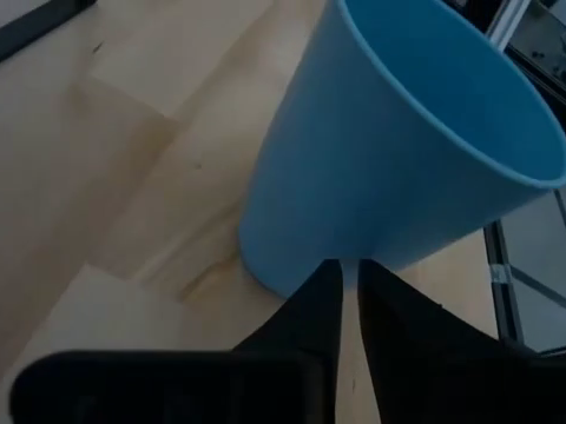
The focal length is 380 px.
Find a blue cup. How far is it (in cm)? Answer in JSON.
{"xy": [415, 145], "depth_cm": 8.1}
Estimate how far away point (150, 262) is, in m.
0.139
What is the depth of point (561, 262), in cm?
210.8
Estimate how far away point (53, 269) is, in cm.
12.3
